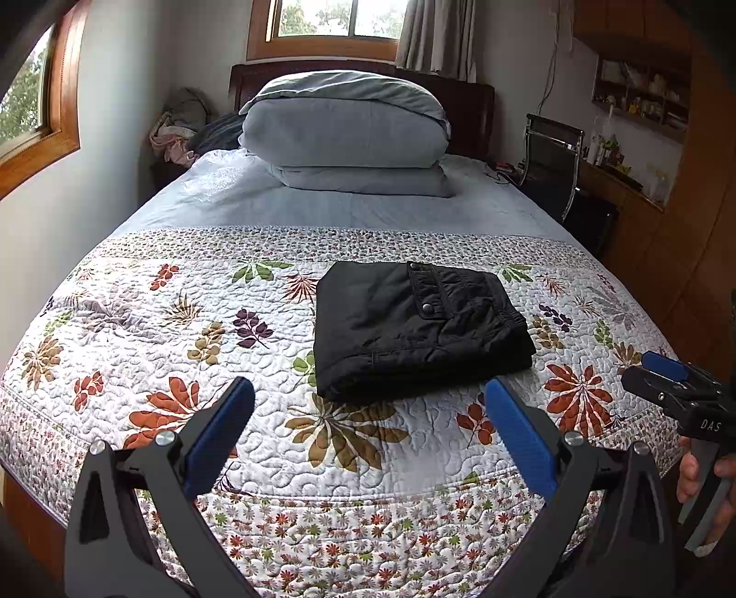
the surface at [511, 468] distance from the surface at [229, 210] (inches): 36
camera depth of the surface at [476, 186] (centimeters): 113
